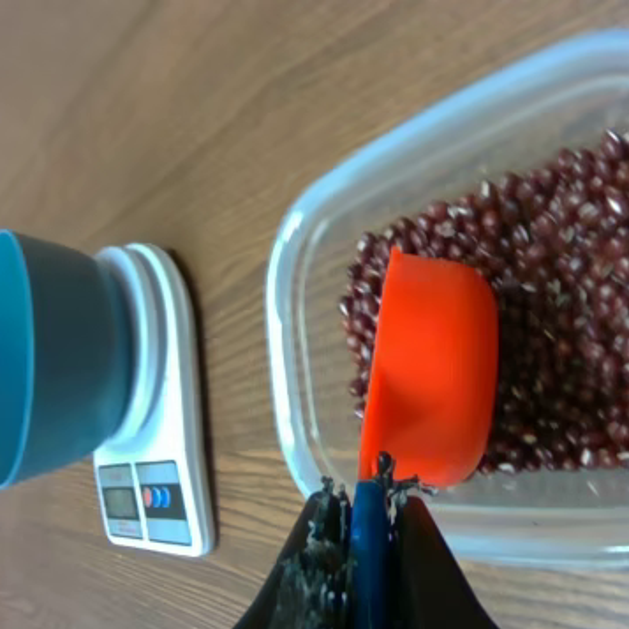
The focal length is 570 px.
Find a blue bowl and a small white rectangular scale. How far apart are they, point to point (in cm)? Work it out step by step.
Blue bowl: at (50, 326), depth ≈ 32.0 cm
Small white rectangular scale: at (152, 478), depth ≈ 38.8 cm
Offset in the image plane ≈ 10.9 cm
Depth offset = 38.8 - 32.0 = 6.8 cm
Straight-line distance = √(offset in the image plane² + depth offset²) = √(10.9² + 6.8²) = 12.8 cm
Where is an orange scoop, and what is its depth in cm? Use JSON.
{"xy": [430, 399], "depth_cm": 13.5}
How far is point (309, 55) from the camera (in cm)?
31.9
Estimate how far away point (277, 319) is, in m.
0.20
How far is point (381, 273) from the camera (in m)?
0.20
